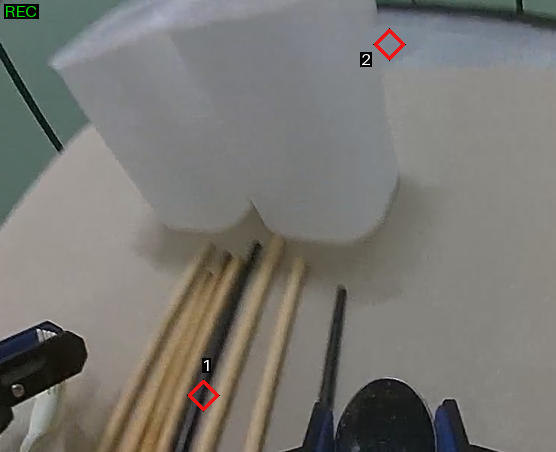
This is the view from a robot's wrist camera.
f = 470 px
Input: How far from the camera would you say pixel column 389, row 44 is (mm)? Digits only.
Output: 1570
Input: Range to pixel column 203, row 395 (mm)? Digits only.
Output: 181
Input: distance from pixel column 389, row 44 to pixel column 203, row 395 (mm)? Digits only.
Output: 1622
